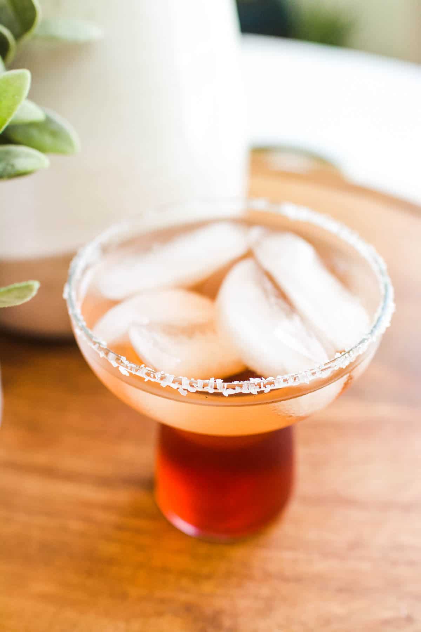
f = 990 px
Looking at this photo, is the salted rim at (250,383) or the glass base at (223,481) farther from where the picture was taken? The glass base is deeper.
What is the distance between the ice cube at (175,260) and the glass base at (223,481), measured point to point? Just about 0.083 m.
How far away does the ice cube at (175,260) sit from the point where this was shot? It's roughly 0.369 m from the lens.
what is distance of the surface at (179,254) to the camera Estimated at 0.372 m.
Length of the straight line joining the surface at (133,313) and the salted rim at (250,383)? Roughly 0.061 m.
